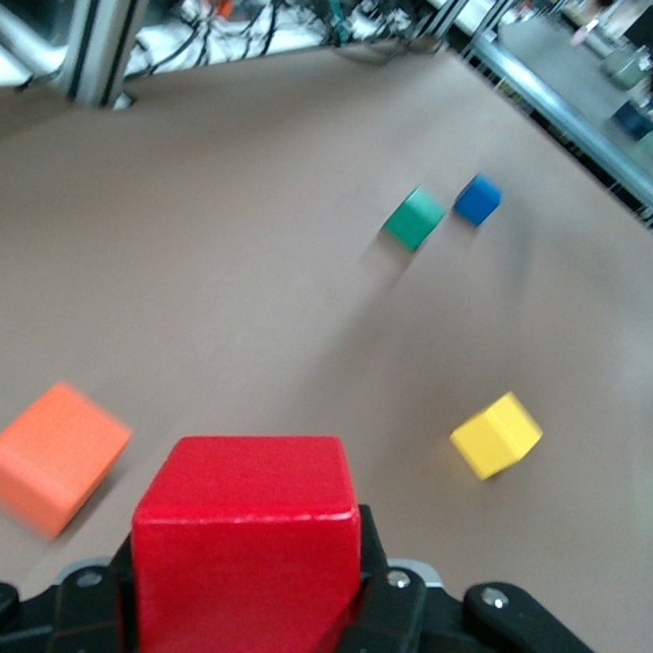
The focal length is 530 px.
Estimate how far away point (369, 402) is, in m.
0.466
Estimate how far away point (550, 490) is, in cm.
51.8
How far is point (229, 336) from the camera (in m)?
0.429
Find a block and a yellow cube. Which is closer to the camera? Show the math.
Block: pixel (248, 523), depth ≈ 11.0 cm
Yellow cube: pixel (498, 436), depth ≈ 45.4 cm
Depths: 11.0 < 45.4
Answer: block
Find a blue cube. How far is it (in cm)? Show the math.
Location: (480, 197)
Edge pixels: (465, 189), (493, 211)
Span in pixels = √((493 − 465)² + (211 − 189)²) = 36 px
Physical span ≈ 5.2 cm
Depth = focal length × physical span ÷ span in pixels = 530 × 5.2 ÷ 36 = 76.6 cm
